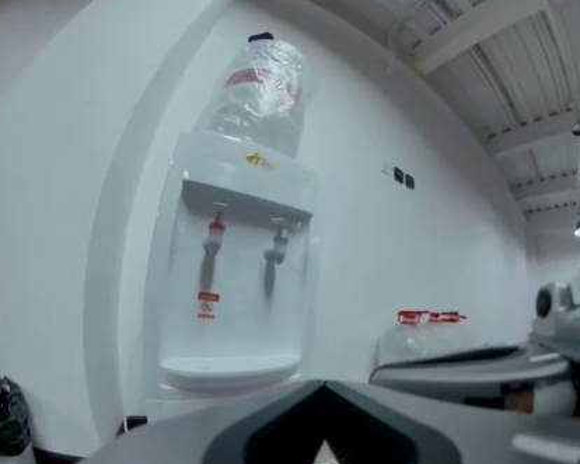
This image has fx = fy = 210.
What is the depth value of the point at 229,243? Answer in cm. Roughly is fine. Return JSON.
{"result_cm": 36}

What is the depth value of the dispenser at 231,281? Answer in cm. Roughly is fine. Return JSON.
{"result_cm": 35}

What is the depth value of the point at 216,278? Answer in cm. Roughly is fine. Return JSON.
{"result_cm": 34}

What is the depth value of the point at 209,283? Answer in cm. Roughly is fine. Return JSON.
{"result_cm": 33}

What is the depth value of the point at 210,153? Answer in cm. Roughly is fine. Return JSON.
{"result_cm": 35}

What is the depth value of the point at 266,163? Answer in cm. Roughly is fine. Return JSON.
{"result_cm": 39}

